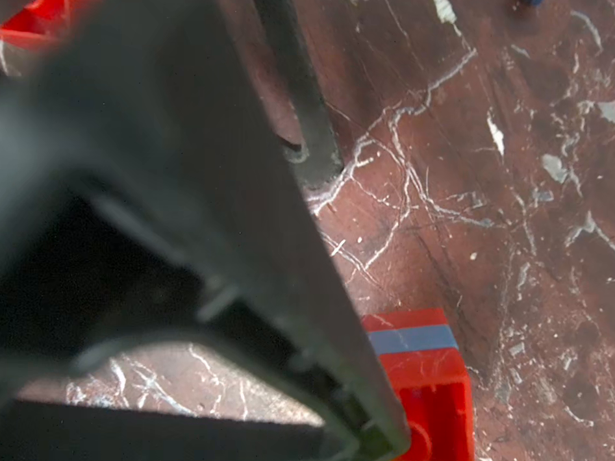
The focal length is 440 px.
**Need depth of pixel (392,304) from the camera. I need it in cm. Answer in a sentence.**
I'd estimate 18.7 cm.

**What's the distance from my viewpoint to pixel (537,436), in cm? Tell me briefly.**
Maybe 17.7 cm.

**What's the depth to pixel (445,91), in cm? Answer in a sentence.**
The camera is 17.6 cm from pixel (445,91).

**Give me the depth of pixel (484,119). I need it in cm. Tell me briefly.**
Around 17.4 cm.

